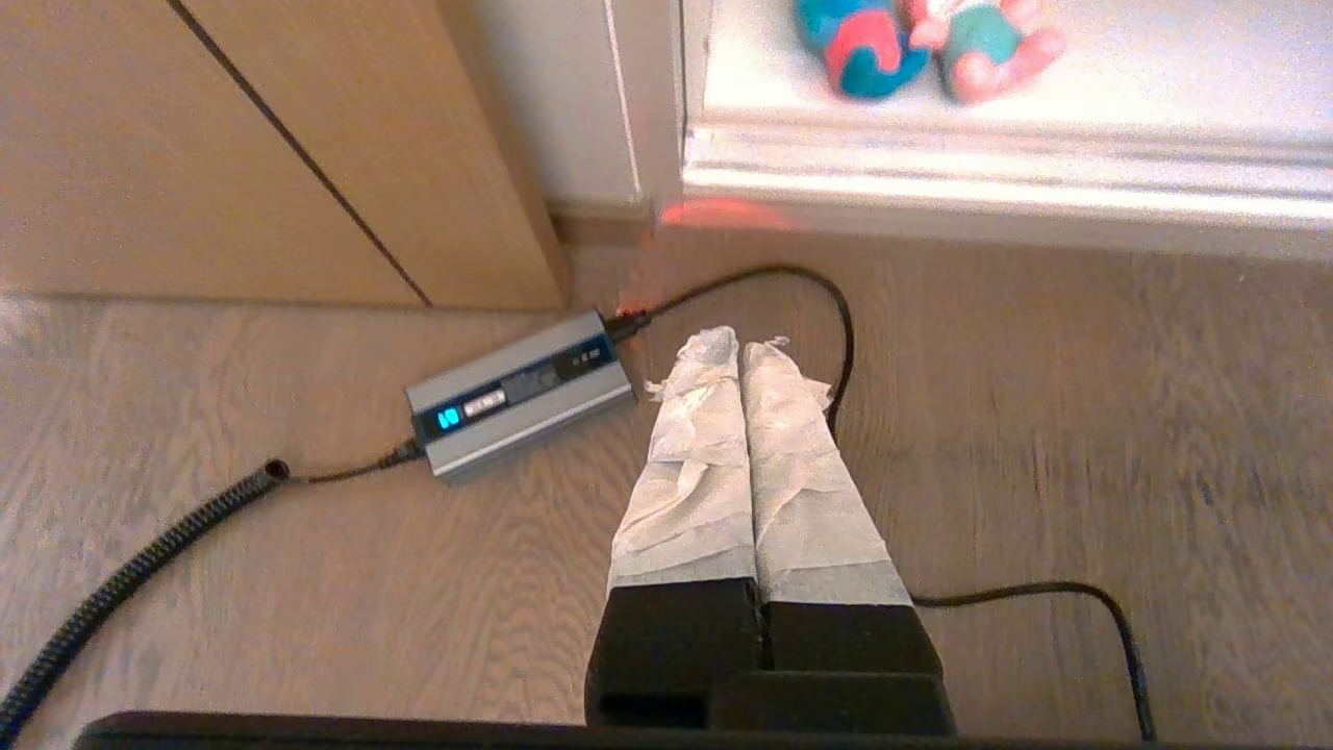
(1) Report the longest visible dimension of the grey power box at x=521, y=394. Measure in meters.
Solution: 0.222 m
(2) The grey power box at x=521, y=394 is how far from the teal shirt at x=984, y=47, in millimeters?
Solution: 602 mm
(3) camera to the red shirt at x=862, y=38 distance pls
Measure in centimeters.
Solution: 70.5 cm
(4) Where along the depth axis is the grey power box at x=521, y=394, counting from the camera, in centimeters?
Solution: 70.3 cm
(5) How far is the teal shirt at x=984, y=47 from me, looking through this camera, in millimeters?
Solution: 704 mm
